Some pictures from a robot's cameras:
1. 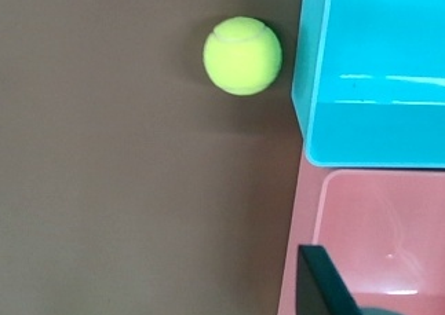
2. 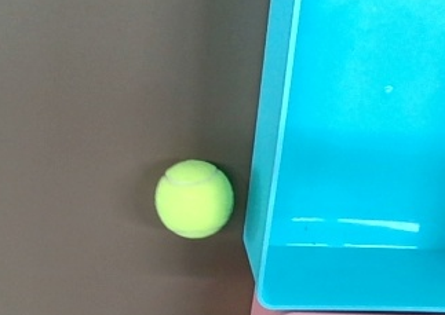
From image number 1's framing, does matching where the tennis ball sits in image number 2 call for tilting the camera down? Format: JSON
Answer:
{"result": "no"}
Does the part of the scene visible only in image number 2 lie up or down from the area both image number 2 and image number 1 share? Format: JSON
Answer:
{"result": "up"}
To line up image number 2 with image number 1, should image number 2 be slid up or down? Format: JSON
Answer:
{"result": "up"}
